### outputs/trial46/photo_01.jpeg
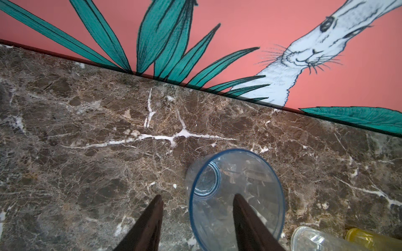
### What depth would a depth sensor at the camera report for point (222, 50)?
Point (222, 50) sits about 20.2 cm away.

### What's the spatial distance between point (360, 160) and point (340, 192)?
Close to 9.4 cm.

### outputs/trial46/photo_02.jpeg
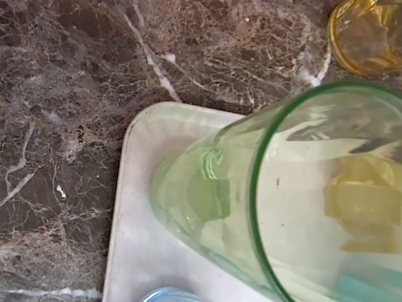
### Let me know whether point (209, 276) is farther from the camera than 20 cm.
Yes.

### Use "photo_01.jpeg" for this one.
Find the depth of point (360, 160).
That's 31.8 cm.

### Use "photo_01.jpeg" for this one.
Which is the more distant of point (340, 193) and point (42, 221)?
Point (340, 193).

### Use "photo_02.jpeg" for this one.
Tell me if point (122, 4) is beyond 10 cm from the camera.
Yes.

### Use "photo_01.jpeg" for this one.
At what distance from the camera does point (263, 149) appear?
28.1 cm.

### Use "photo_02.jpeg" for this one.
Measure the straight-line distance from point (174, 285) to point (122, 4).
About 19.7 cm.

